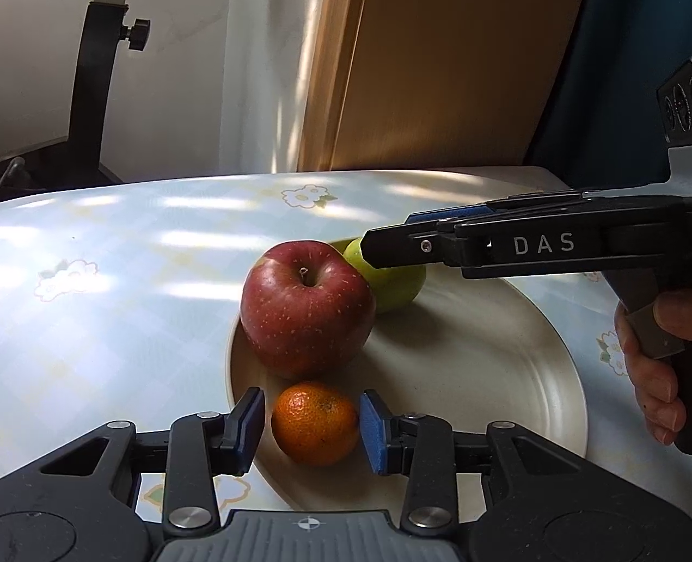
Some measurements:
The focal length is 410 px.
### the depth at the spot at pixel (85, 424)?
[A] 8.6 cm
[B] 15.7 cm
B

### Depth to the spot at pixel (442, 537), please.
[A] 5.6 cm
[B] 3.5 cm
A

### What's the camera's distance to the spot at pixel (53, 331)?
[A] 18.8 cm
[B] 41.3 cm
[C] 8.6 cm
A

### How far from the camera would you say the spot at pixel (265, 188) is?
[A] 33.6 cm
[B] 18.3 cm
A

